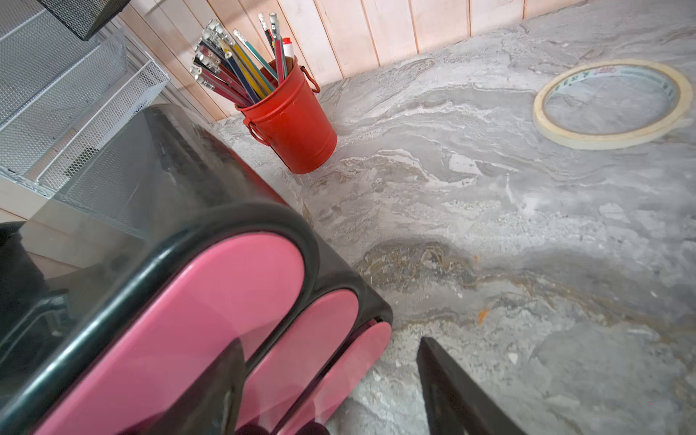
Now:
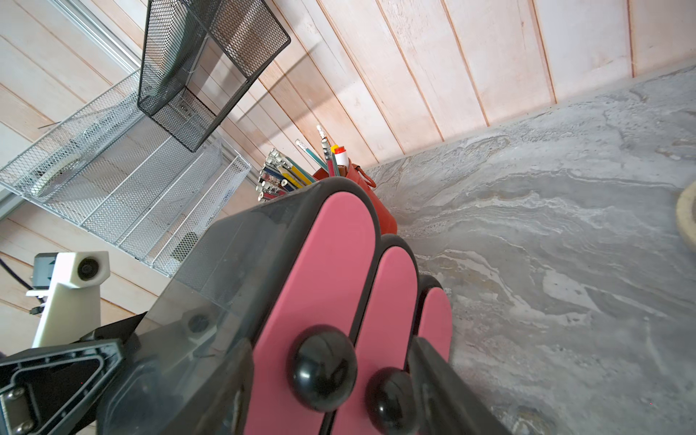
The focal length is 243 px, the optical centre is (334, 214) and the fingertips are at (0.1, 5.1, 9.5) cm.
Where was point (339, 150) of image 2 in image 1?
[285, 40]
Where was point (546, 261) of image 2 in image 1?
[453, 148]
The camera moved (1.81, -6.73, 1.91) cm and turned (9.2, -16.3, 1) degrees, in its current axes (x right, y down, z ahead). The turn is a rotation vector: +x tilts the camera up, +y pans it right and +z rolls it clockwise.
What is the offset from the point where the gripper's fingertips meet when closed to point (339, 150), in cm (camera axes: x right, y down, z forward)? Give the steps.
Same point in image 1: (285, 40)
Lens distortion: small, but non-square pixels can throw off triangulation
Depth ~ 29.6 cm
Right of the camera ~ 0.6 cm
Down from the camera ~ -7.3 cm
Offset = (right, down, depth) - fingertips = (0.6, -7.3, 29.6) - (0.1, 5.1, 9.5) = (0.5, -12.4, 20.1) cm
Between the fingers? no
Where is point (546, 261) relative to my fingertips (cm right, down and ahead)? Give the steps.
Same point in image 1: (453, 148)
Lens distortion: small, but non-square pixels can throw off triangulation
Depth ~ 20.5 cm
Right of the camera ~ 18.0 cm
Down from the camera ~ 3.7 cm
Offset = (right, down, depth) - fingertips = (18.0, 3.7, 20.5) - (0.1, 5.1, 9.5) = (17.9, -1.4, 11.0) cm
Between the fingers? no
